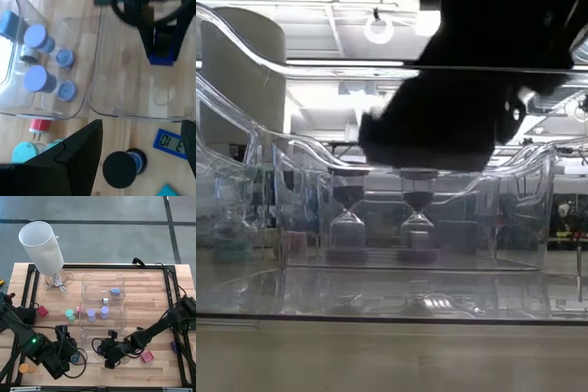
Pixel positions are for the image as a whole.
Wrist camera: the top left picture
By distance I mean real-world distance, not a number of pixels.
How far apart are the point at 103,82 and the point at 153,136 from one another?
0.485ft

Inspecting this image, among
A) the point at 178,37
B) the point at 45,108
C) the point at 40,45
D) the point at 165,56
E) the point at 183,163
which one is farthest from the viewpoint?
the point at 45,108

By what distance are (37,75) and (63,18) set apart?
21.1 centimetres

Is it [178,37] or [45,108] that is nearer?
[178,37]

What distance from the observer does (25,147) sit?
0.949 ft

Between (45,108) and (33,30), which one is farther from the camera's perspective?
(45,108)

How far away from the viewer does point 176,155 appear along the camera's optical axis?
0.28 metres

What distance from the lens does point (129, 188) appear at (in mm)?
309

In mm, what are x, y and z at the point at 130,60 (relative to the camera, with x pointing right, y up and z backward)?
(67, 76, -356)

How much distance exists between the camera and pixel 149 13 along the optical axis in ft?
0.75

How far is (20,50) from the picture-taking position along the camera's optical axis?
0.47 m

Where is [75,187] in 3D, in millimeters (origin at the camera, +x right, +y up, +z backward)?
(-8, -34, -68)

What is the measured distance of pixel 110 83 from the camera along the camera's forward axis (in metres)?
0.36

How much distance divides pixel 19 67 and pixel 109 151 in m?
0.30

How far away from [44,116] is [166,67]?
0.27 metres

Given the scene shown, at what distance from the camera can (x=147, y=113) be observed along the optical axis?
1.059ft

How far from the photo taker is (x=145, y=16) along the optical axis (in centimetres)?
22.0
